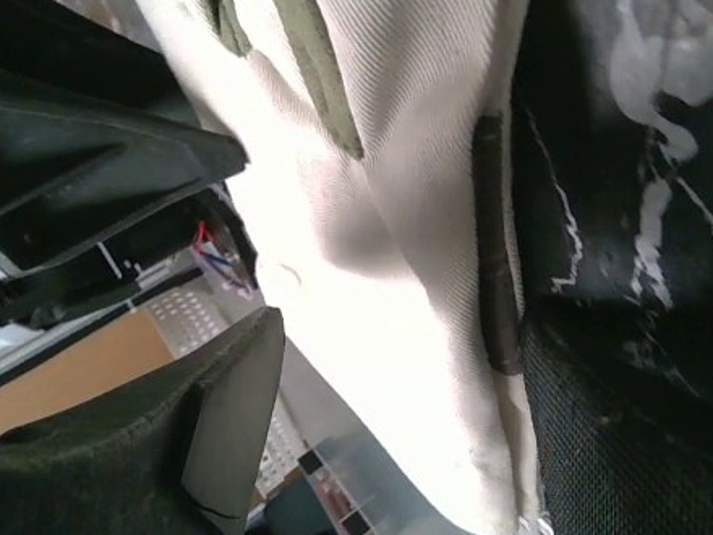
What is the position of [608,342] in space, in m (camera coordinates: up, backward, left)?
(-0.015, -0.126, -0.051)

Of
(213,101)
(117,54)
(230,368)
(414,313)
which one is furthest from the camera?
(117,54)

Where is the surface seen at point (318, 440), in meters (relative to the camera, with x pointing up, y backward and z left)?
(-0.198, -0.748, 0.042)

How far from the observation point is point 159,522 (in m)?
0.081

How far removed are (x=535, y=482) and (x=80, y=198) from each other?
0.545ft

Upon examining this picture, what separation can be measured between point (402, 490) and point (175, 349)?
1.893ft

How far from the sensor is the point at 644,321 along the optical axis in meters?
0.112

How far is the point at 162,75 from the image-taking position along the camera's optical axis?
8.87 inches

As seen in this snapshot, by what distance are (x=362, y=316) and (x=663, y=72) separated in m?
0.111

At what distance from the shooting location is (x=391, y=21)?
9.1 centimetres

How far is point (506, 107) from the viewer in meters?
0.103

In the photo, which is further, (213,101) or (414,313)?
(213,101)

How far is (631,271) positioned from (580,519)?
0.042m

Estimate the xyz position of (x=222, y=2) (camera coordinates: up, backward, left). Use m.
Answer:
(0.054, -0.129, 0.027)

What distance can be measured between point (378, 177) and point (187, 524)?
0.209 feet

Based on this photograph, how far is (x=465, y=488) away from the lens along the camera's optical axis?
0.618 ft

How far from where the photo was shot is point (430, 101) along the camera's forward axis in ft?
0.330

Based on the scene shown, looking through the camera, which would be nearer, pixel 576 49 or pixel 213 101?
pixel 576 49

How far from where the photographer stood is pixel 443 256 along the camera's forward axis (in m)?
0.123

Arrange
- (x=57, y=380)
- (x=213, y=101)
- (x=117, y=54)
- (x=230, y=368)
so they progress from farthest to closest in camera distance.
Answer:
(x=57, y=380)
(x=117, y=54)
(x=213, y=101)
(x=230, y=368)

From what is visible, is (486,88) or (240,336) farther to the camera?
(240,336)

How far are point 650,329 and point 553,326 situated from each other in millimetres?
20

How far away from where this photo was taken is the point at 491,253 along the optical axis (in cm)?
12.6
